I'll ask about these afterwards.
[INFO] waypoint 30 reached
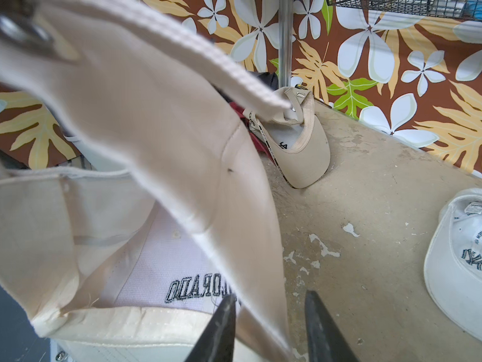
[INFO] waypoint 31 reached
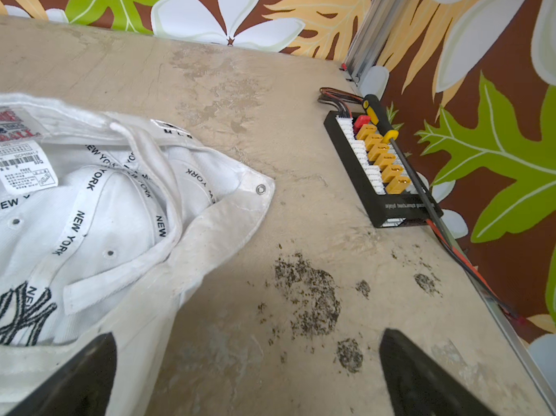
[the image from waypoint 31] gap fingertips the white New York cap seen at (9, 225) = 6.6 inches
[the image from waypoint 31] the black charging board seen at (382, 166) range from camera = 10.8 inches
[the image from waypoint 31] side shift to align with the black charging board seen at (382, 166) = right: 5.3 inches
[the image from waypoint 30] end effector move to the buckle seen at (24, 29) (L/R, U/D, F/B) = left: 2.2 inches, up: 3.8 inches and back: 0.2 inches
